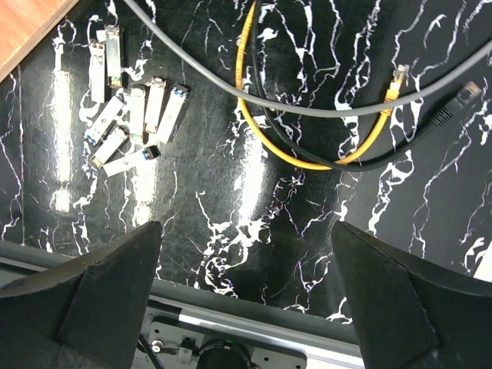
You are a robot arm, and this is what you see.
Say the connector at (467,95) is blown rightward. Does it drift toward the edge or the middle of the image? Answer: the edge
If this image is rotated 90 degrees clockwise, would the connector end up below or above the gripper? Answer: below
